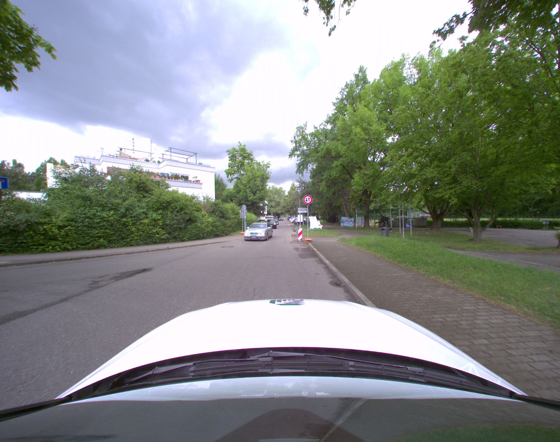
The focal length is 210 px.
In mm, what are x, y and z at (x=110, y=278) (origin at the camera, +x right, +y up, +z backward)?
(-4632, -1539, -5587)

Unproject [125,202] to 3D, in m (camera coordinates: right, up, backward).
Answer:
(-8.73, 0.92, -11.54)

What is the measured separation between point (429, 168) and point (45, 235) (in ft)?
69.7

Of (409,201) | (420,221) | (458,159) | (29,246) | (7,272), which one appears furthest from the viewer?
(420,221)

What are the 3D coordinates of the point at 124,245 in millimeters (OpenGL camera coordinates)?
(-8404, -1363, -11039)

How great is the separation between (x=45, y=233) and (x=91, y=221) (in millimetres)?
1584

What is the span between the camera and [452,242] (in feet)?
47.5

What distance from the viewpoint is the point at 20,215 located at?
8940 mm

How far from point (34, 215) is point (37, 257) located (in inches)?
77.2

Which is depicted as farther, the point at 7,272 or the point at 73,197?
the point at 73,197

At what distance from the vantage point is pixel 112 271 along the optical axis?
6.31 m

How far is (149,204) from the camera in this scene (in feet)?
40.5

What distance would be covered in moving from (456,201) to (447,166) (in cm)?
273

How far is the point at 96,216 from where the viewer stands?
403 inches

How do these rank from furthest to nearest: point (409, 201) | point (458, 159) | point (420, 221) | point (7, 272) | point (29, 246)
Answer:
1. point (420, 221)
2. point (409, 201)
3. point (458, 159)
4. point (29, 246)
5. point (7, 272)

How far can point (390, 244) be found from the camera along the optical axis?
8564 mm

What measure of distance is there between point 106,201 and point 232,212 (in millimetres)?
11809

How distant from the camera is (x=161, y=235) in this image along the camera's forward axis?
1277cm

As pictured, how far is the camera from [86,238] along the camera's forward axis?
9944 mm

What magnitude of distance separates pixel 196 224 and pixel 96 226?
5.75m

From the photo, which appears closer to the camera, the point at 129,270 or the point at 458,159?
the point at 129,270

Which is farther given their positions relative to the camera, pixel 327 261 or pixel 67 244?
pixel 67 244

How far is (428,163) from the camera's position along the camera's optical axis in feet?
48.3
